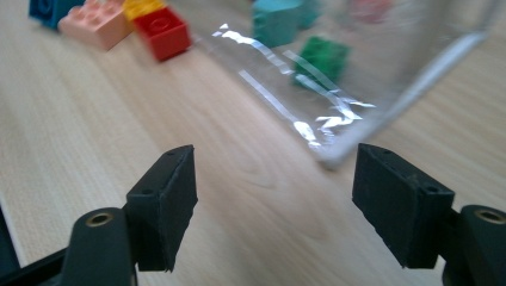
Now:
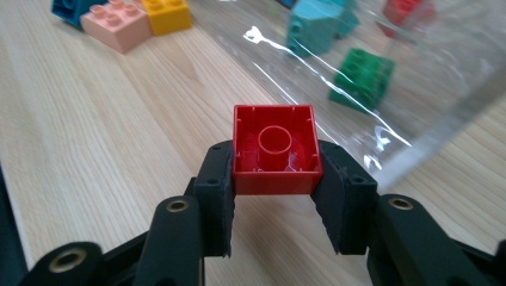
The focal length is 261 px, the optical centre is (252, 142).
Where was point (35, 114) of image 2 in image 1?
[15, 112]
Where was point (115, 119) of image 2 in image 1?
[92, 112]
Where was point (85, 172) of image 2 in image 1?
[65, 160]
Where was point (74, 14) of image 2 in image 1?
[52, 18]
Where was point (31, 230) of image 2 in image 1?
[16, 214]
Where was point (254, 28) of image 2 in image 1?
[225, 24]
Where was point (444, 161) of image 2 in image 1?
[395, 134]
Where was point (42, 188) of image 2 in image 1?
[25, 177]
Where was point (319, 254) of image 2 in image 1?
[279, 219]
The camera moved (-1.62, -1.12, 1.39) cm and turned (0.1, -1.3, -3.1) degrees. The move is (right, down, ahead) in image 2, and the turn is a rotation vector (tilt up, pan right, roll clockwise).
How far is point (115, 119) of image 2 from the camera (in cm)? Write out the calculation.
In image 1: (92, 112)
Lens distortion: small
Corrected for the turn = (92, 112) rotated by (-0.1, 1.3, 3.1) degrees = (102, 105)
Disparity in y = 105 - 119 = -14 px
Pixels from centre = 105 - 142 = -37 px
Depth = (focal length * move down - pixels from centre * move ahead) / disparity = (261 * (-1.12) - (-37) * 1.39) / (-14) = (-292.32 - (-51.43)) / (-14) = -240.89 / (-14) = 17.2 cm
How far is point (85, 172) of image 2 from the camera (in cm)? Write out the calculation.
In image 1: (65, 160)
Lens distortion: small
Corrected for the turn = (65, 160) rotated by (-0.1, 1.3, 3.1) degrees = (73, 150)
Disparity in y = 150 - 172 = -22 px
Pixels from centre = 150 - 142 = 8 px
Depth = (focal length * move down - pixels from centre * move ahead) / disparity = (261 * (-1.12) - 8 * 1.39) / (-22) = (-292.32 - 11.12) / (-22) = -303.44 / (-22) = 13.8 cm
